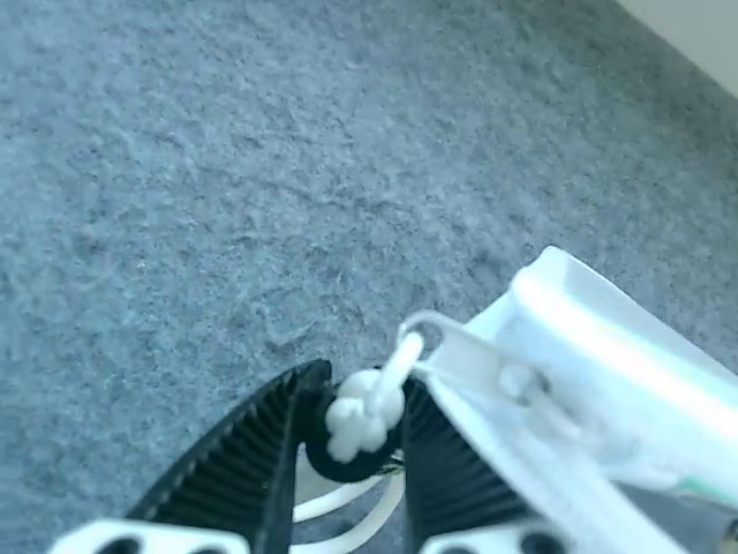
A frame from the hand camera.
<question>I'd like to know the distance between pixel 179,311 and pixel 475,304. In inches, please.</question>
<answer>5</answer>
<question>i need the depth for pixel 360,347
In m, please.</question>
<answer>0.21</answer>
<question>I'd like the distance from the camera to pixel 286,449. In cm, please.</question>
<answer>10</answer>
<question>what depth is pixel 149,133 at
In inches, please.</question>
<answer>9</answer>
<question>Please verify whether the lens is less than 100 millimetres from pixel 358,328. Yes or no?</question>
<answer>no</answer>
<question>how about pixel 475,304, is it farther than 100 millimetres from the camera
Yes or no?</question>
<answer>yes</answer>
